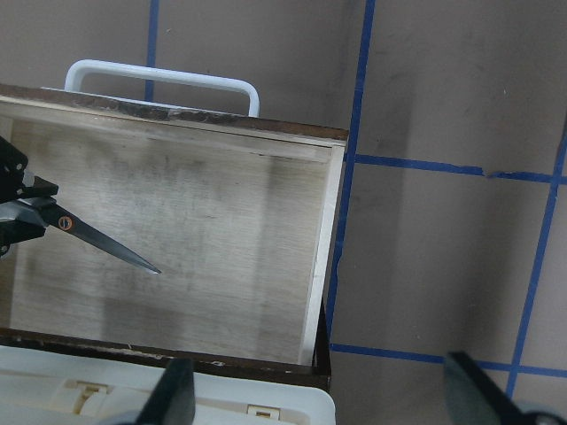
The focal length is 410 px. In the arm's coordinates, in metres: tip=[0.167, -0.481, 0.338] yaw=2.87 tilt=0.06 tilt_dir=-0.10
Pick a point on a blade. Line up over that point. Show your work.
Blade: at (54, 214)
Spot straight below the gripper: (314, 260)
Error right in the picture ≈ -0.184 m
Error up in the picture ≈ 0.046 m
Picture right, in the arm's axes = (cos(yaw), sin(yaw)) = (cos(2.87), sin(2.87)) = (-0.963, 0.268)
Picture up, in the arm's axes = (-sin(yaw), cos(yaw)) = (-0.268, -0.963)
Move = error right · picture right + error up · picture up = -0.184 · (-0.963, 0.268) + 0.046 · (-0.268, -0.963) = (0.165, -0.094) m
Target = tip + move = (0.167, -0.481) + (0.165, -0.094) = (0.332, -0.575) m
Length of the move = √(0.165² + (-0.094)²) = 0.190 m
Lined up before the move (within 0.02 m)? 0.190 ≥ 0.02, so no
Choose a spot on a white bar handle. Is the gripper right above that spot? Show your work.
White bar handle: at (85, 66)
Spot straight below the gripper: (314, 260)
Error right in the picture ≈ -0.195 m
Error up in the picture ≈ 0.167 m
Picture right, in the arm's axes = (cos(yaw), sin(yaw)) = (cos(2.87), sin(2.87)) = (-0.963, 0.268)
Picture up, in the arm's axes = (-sin(yaw), cos(yaw)) = (-0.268, -0.963)
Move = error right · picture right + error up · picture up = -0.195 · (-0.963, 0.268) + 0.167 · (-0.268, -0.963) = (0.143, -0.213) m
Target = tip + move = (0.167, -0.481) + (0.143, -0.213) = (0.310, -0.694) m
Length of the move = √(0.143² + (-0.213)²) = 0.257 m
Lined up (within 0.02 m)? 0.257 ≥ 0.02, so no
